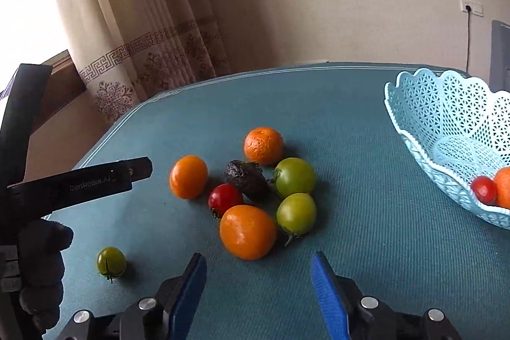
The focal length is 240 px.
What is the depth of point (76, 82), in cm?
50.4
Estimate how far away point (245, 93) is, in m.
0.382
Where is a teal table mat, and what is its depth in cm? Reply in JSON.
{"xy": [375, 251], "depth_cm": 14.6}
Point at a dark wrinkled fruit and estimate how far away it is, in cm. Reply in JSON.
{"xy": [247, 178], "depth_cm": 18.1}
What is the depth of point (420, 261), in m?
0.129
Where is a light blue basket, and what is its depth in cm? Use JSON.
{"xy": [433, 143], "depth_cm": 18.8}
